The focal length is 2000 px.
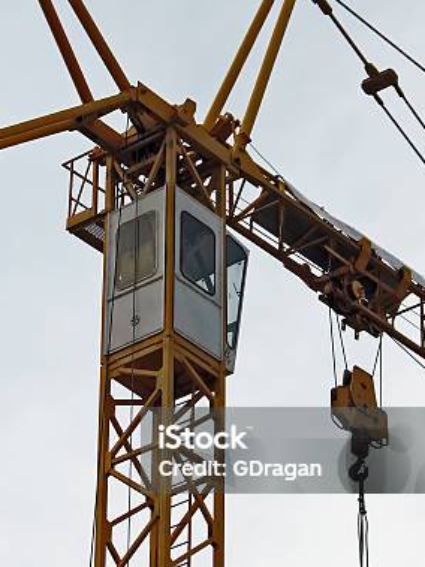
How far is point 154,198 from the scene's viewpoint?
3025 cm

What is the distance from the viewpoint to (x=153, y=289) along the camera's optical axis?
97.2 feet

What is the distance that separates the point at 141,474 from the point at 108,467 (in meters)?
0.50

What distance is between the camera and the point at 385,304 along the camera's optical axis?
37.2m

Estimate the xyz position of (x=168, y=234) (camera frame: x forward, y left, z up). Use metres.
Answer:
(29.64, 0.65, 0.73)

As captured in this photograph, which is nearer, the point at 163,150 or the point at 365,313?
the point at 163,150

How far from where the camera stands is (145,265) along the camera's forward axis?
29.9 meters

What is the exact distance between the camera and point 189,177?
31.7 m

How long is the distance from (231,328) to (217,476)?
8.68ft

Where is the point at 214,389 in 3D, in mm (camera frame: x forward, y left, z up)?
(29980, -34, -1593)

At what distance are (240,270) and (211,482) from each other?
391 cm

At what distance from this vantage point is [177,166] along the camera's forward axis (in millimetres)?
31400

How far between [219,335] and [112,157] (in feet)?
11.2

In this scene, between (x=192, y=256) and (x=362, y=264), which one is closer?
(x=192, y=256)

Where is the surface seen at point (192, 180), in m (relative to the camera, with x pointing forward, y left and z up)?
(31.64, 0.32, 1.63)

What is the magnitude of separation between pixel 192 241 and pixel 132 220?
3.31 feet

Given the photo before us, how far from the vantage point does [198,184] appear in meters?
31.0

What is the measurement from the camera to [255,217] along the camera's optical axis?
112ft

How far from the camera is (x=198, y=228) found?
3038 centimetres

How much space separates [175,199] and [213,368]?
261 cm
